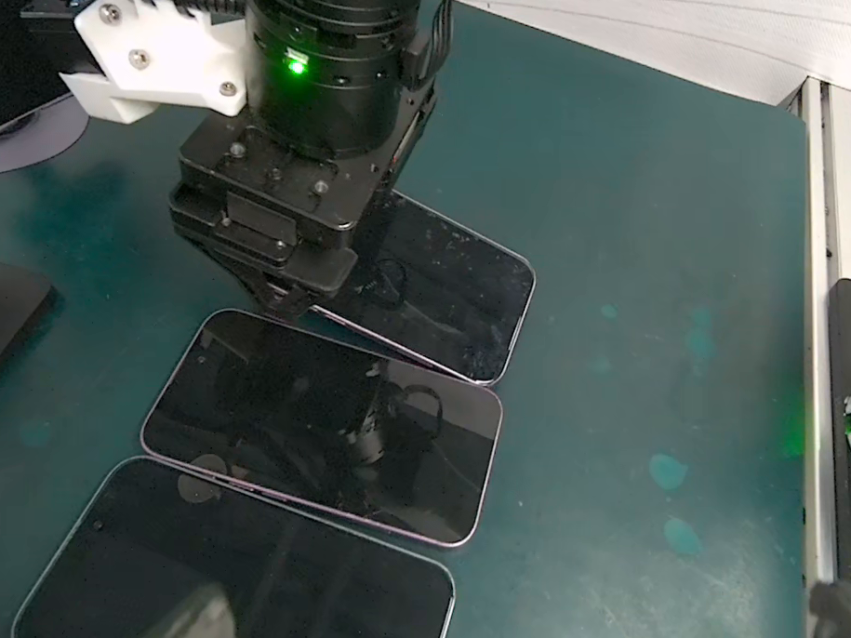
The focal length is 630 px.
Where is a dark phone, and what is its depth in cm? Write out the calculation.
Position in the image: (285, 412)
Endpoints: (171, 377), (487, 476)
Apparent size = sqrt((487 - 171)^2 + (476 - 377)^2) = 331 px
True size: about 14.8 cm
Depth = focal length * true size / apparent size = 630 * 14.8 / 331 = 28.2 cm
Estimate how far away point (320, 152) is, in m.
0.23
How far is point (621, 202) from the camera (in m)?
0.40
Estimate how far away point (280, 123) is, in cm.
22.3
